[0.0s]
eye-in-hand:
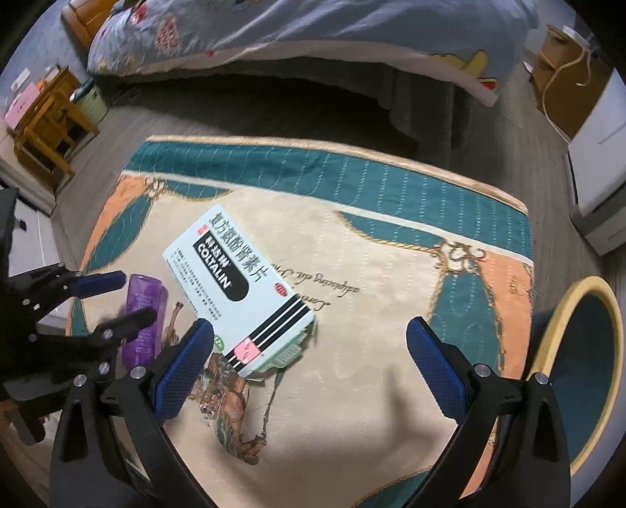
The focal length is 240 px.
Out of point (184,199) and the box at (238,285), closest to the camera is the box at (238,285).
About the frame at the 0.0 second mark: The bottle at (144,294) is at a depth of 7in.
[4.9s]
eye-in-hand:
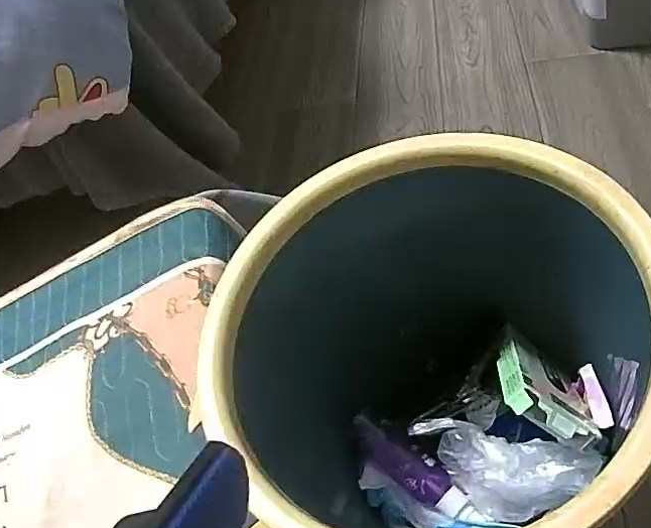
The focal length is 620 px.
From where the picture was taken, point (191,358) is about 15in away.
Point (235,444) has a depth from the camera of 12in.
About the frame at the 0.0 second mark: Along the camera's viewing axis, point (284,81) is 25in out.
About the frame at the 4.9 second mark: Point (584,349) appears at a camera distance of 17in.
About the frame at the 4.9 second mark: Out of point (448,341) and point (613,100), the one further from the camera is point (613,100).
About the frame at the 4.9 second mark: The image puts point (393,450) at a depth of 18in.
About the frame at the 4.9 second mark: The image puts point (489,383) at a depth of 17in.
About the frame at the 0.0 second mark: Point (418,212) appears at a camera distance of 7in.
